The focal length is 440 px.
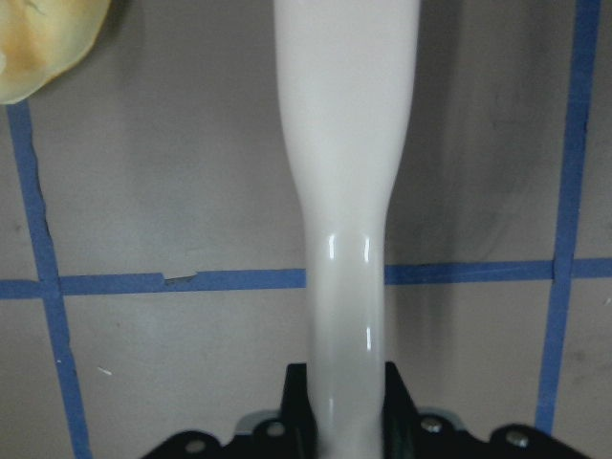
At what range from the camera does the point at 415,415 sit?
0.391ft

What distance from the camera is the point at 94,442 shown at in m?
0.234

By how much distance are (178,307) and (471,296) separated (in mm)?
142

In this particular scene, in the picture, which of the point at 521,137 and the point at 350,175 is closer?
the point at 350,175

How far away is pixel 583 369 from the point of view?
22.6 cm

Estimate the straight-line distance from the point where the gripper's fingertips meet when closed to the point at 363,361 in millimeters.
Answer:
44

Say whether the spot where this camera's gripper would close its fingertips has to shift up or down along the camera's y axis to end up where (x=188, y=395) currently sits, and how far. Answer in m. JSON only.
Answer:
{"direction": "down", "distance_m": 0.026}

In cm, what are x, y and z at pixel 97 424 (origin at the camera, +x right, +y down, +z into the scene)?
(-11.0, 10.1, 23.1)

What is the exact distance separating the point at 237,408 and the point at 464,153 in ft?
0.550

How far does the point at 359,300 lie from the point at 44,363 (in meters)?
0.183

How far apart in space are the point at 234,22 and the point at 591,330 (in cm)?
22.1

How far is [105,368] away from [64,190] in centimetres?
9.1

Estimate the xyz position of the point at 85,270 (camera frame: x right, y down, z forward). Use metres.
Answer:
(-0.104, 0.018, 0.209)

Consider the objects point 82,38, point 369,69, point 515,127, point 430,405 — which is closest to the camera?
point 369,69

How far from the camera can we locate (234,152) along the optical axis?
19.5 centimetres

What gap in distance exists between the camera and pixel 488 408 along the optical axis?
23.1 cm

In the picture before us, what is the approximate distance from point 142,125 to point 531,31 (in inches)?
6.66

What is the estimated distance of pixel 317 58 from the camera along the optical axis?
113mm

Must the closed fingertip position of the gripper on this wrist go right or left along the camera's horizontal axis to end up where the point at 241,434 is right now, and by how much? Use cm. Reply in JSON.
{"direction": "left", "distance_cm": 2.9}

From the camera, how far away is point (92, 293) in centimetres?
21.2

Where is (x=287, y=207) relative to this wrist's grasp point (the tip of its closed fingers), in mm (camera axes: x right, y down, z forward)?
(-21, -69, 42)

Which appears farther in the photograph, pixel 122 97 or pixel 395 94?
pixel 122 97

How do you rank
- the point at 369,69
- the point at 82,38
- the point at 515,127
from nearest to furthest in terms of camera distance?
the point at 369,69, the point at 82,38, the point at 515,127

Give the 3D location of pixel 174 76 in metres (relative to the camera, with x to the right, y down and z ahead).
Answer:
(-0.056, -0.065, 0.187)

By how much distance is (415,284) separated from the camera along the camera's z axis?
0.697 ft

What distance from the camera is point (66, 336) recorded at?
217 millimetres

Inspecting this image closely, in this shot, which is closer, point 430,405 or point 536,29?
point 536,29
